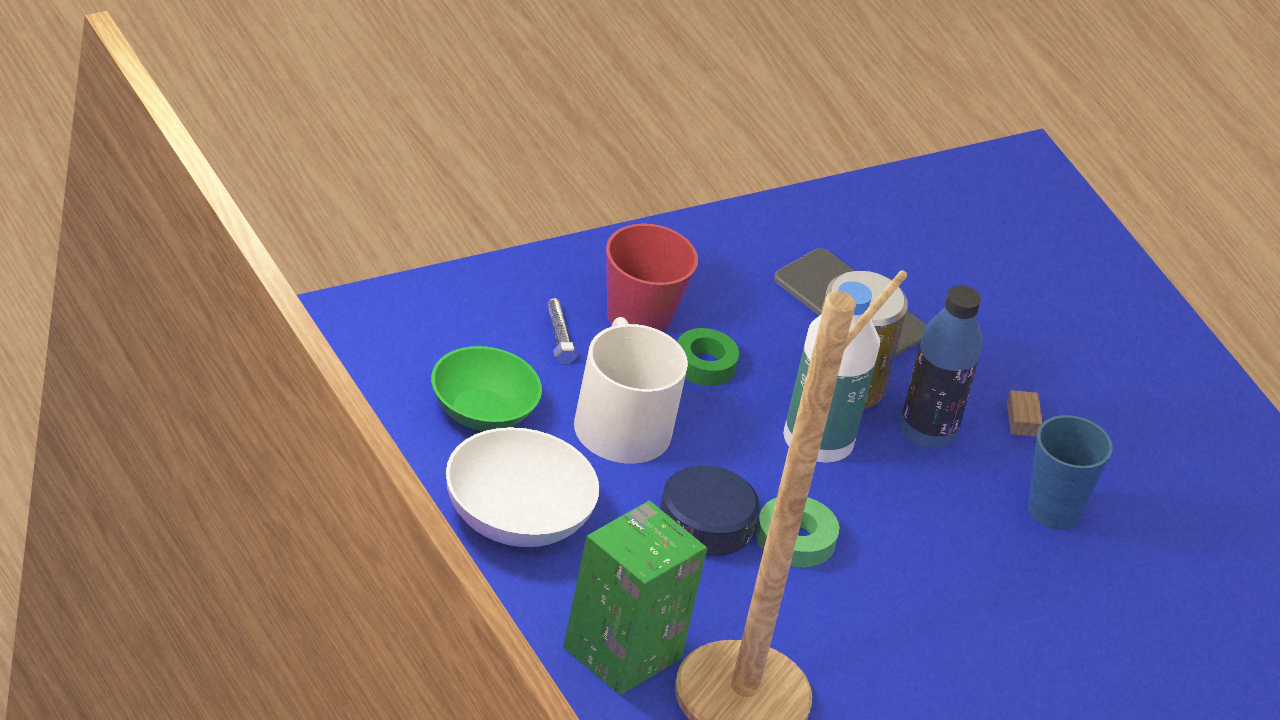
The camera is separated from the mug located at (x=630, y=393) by 4.44 meters.
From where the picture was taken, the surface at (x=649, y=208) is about 5.84 meters away.
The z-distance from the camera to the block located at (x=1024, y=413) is 4.60 meters.
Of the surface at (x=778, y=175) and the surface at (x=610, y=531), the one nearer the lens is the surface at (x=610, y=531).
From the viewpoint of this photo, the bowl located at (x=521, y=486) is 4.45 meters away.
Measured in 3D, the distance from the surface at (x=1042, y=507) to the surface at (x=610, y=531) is 0.47 meters.
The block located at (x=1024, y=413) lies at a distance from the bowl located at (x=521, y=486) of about 0.48 meters.
